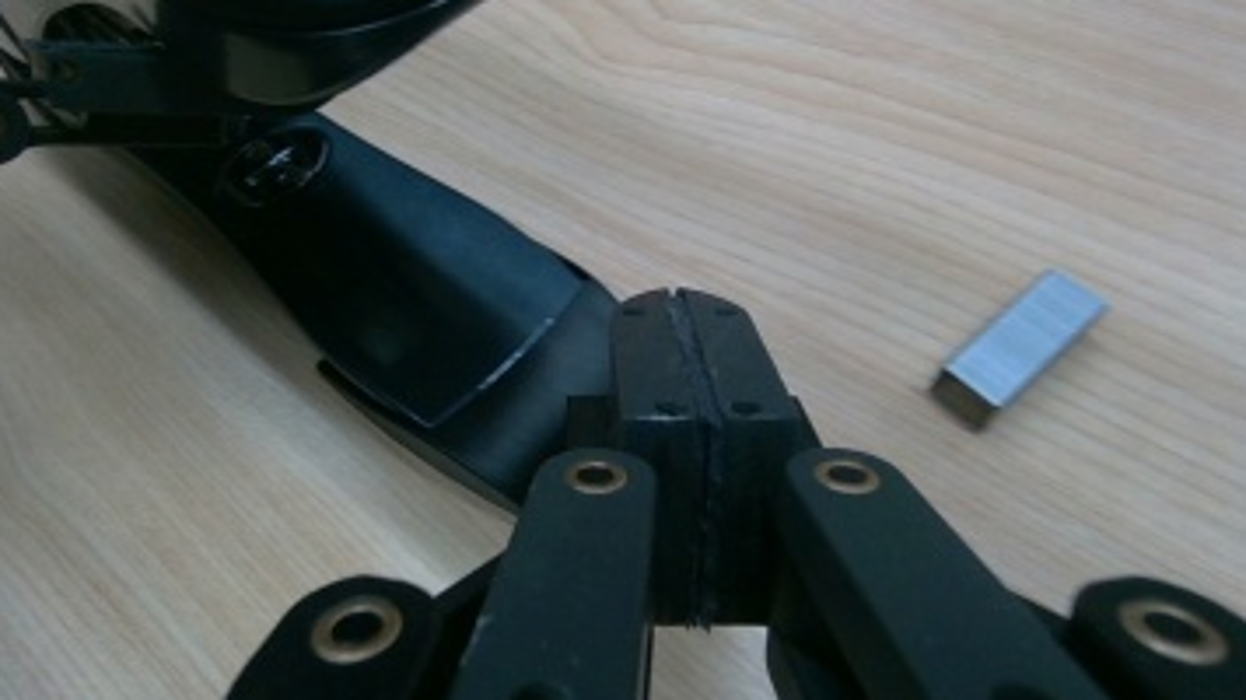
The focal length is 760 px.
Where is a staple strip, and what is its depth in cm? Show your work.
Position in the image: (1023, 344)
Opposite edges: (950, 408), (1084, 284)
Size in pixels = √((1084 - 950)² + (408 - 284)²) = 183 px
Physical size ≈ 3.7 cm
Depth = focal length · physical size / size in pixels = 760 · 3.7 / 183 = 15.4 cm
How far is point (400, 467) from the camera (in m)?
0.151
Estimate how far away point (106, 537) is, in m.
0.147
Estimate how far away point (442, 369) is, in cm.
14.7
